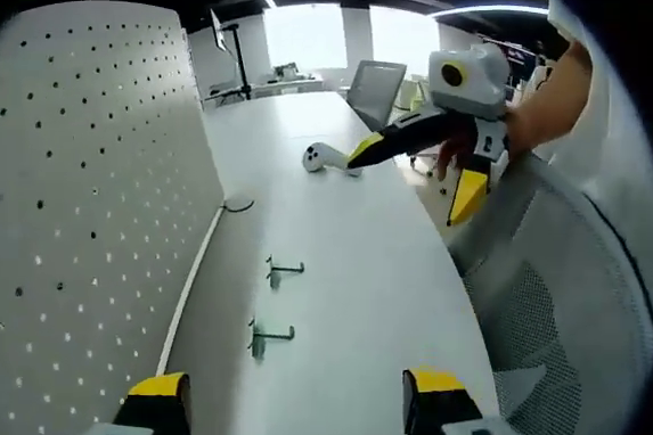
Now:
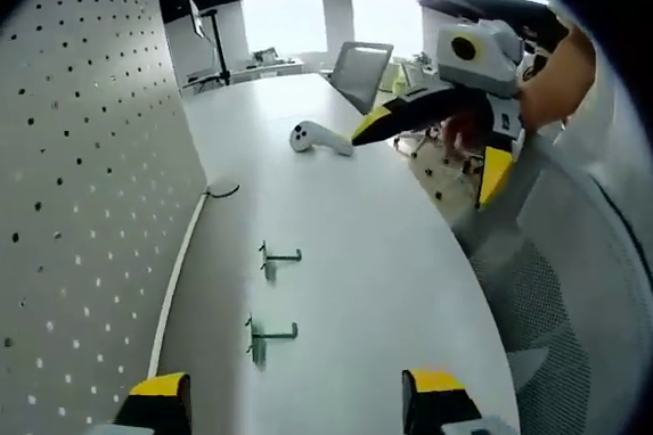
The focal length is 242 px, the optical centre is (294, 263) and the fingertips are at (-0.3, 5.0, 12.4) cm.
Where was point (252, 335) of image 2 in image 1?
[253, 334]
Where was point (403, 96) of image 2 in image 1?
[398, 122]
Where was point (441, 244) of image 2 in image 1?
[437, 262]
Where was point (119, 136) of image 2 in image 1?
[130, 143]
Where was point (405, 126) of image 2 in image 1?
[399, 150]
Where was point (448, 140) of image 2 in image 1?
[441, 163]
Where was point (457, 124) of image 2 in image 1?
[452, 147]
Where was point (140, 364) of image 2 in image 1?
[151, 358]
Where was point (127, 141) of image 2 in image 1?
[139, 149]
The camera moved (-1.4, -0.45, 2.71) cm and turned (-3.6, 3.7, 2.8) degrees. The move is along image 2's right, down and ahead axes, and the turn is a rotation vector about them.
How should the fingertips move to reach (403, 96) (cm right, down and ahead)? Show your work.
Match in image 1: (398, 122)
Lens distortion: too large to triangulate
Depth by eye ≈ 16.9 cm
Right of the camera ≈ 10.2 cm
Down from the camera ≈ -15.7 cm
From the fingertips = (right, down, depth) − fingertips = (10.2, -15.7, 16.9) − (-0.3, 5.0, 12.4) = (10.5, -20.7, 4.5) cm
If I closed now, would that point be between the fingertips? no
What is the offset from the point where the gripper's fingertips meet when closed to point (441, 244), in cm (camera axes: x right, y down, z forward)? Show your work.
Match in image 1: (437, 262)
Lens distortion: large, but it mostly cancels out here
With the camera's turn undone = (437, 262) rotated by (3.6, -3.7, -2.8) degrees = (416, 241)
Disparity in x = 416 − 441 = -25 px
Pixels from centre = 416 − 294 = 122 px
Depth = (focal length × move right − pixels from centre × move ahead) / disparity = (242 × (-1.4) − 122 × 2.71) / (-25) = (-338.8 − 330.62) / (-25) = -669.42 / (-25) = 26.8 cm
Right of the camera ≈ 18.8 cm
Down from the camera ≈ -2.4 cm
From the fingertips = (right, down, depth) − fingertips = (18.8, -2.4, 26.8) − (-0.3, 5.0, 12.4) = (19.1, -7.4, 14.4) cm
If I closed now, would that point be between the fingertips? no
